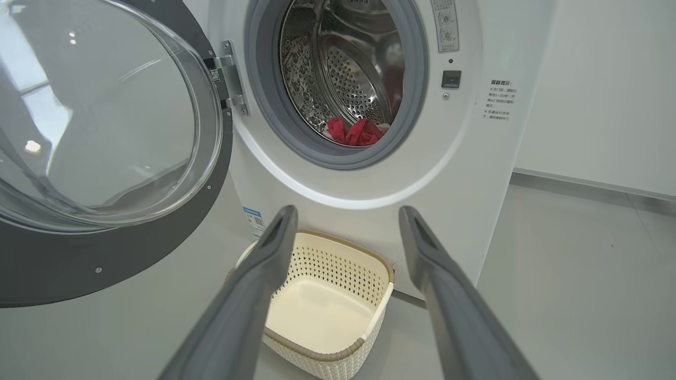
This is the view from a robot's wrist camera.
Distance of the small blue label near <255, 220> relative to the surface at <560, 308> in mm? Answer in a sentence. From the surface at <560, 308> to the small blue label near <255, 220> it is 737 mm.
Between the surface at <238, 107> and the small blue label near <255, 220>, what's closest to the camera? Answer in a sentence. Weighing the surface at <238, 107> against the small blue label near <255, 220> for camera distance, the nearer is the surface at <238, 107>.
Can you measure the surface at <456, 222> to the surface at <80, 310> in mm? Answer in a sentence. Taking depth into account, the surface at <456, 222> and the surface at <80, 310> are 886 mm apart.
